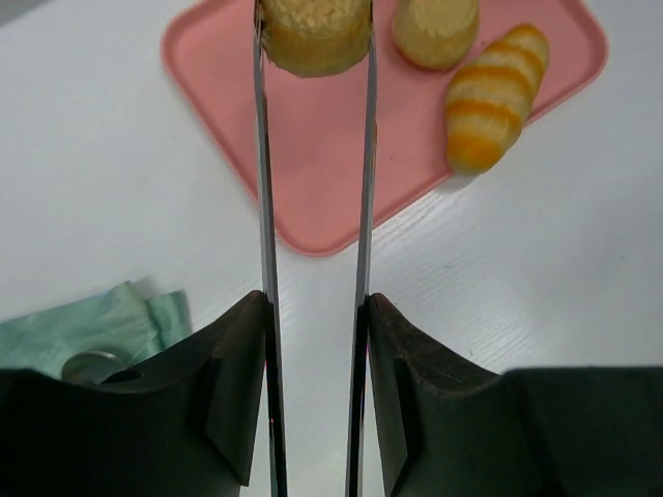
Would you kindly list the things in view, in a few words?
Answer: Pink tray, bread-like items, green cloth, gripper
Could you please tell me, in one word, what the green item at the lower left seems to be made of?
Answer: Fabric
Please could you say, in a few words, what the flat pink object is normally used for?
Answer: Holding or carrying items
Could you estimate how far the spot at column 66, row 257 is from the camera? Use cm. No need to be exact. Format: JSON
Answer: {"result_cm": 30}
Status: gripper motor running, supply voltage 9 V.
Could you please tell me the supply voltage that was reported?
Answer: The reported supply voltage is 9 V.
